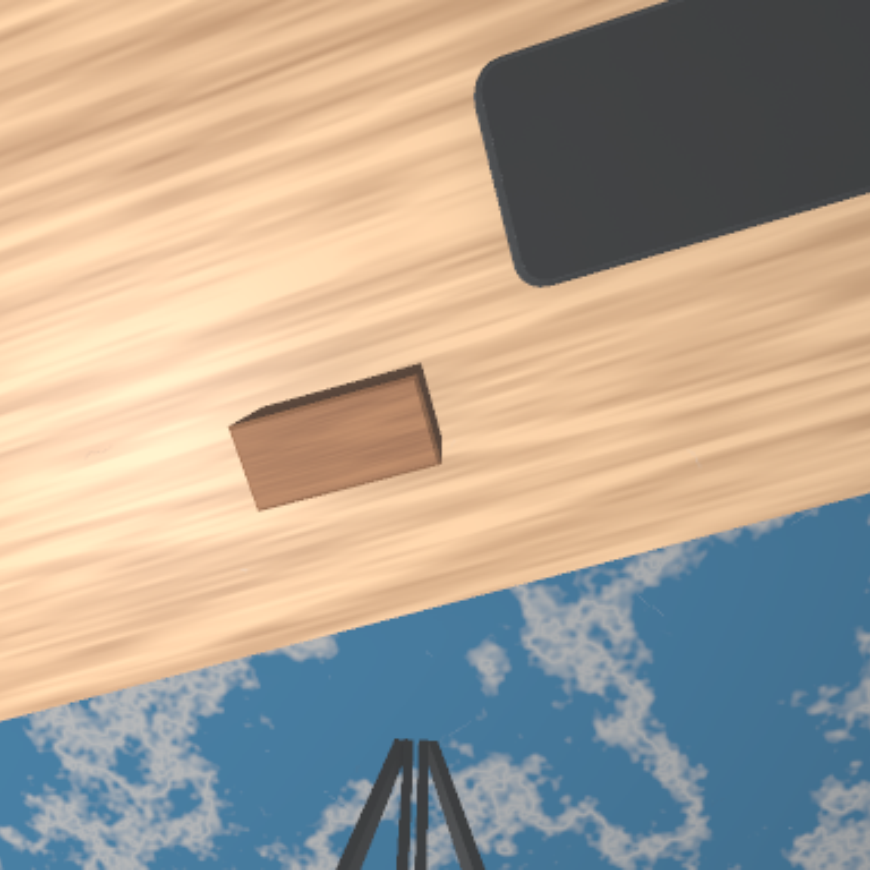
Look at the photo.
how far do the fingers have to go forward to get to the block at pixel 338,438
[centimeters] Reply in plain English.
Along the gripper's pointing direction, the block at pixel 338,438 lies ahead of the fingertips by 8.4 centimeters.
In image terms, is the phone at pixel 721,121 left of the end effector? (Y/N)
N
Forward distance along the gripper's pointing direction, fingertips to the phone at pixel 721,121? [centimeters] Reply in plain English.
Looking down the gripper's axis, the fingertips are behind the phone at pixel 721,121 by 11.3 centimeters.
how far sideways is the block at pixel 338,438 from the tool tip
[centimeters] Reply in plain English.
The lateral offset of the block at pixel 338,438 from the gripper fingertips is 2.5 centimeters to the left.
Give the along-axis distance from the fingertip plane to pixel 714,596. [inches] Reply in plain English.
Along the tool axis, pixel 714,596 sits beyond the tool tip by 4.7 inches.
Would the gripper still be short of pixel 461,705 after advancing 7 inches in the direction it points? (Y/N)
N
